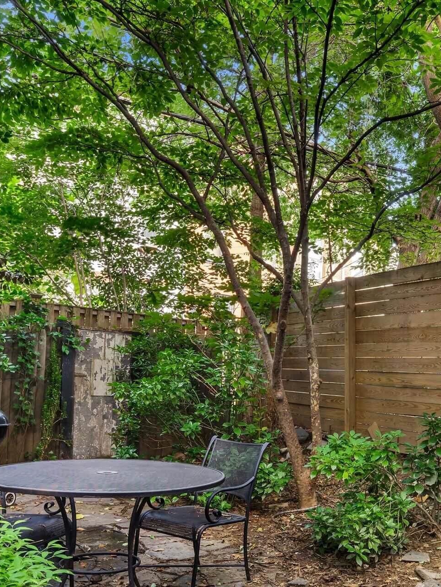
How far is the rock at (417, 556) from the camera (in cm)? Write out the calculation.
Endpoints: (401, 556), (430, 558)
Actual size ≈ 16.9 cm
Size in pixels = √((430 - 401)² + (558 - 556)²) = 29 px
Focal length ≈ 580 px
Depth = focal length · actual size / size in pixels = 580 · 16.9 / 29 = 338.0 cm
